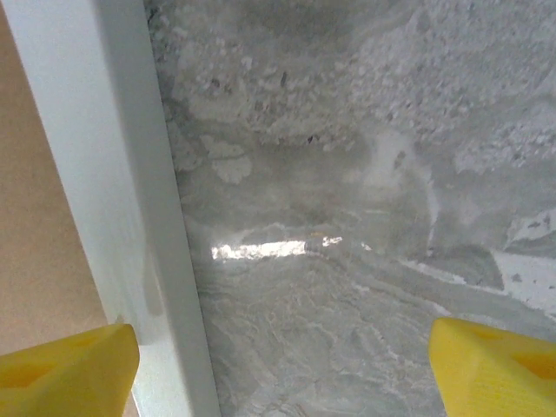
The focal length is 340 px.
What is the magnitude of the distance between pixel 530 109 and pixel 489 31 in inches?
0.96

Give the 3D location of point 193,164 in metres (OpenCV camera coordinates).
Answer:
(-0.026, -0.013, 0.102)

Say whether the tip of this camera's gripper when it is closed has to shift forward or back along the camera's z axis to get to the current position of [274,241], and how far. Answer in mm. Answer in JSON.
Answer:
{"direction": "forward", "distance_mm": 18}

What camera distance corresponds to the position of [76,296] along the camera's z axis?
12.3cm

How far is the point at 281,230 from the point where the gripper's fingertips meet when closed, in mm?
33

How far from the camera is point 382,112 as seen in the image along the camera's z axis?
94mm

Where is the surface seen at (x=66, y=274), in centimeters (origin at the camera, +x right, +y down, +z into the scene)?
(-7.6, 2.4, 12.0)

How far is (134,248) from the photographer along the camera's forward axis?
0.086m

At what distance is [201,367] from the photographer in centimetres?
12.1

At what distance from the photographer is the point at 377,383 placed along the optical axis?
0.136 m

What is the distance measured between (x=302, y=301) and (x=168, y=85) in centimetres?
8.2

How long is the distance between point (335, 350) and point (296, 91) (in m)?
0.096

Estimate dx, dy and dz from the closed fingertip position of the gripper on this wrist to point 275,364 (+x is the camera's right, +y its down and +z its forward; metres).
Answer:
(-0.002, 0.026, 0.041)

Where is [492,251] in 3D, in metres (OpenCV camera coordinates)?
(0.070, 0.014, 0.110)

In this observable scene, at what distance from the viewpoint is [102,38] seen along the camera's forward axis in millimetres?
67

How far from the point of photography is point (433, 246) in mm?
110

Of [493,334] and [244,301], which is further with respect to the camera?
[244,301]

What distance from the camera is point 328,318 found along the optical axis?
0.124m

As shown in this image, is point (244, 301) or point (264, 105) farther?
point (244, 301)

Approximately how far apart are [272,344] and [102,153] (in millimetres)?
92

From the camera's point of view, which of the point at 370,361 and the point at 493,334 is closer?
the point at 493,334

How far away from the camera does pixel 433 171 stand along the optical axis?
0.100 meters

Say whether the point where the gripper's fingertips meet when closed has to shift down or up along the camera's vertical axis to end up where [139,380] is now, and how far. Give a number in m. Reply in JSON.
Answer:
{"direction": "down", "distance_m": 0.019}

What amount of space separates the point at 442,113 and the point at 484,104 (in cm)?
1.1

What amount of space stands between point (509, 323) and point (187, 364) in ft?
0.374
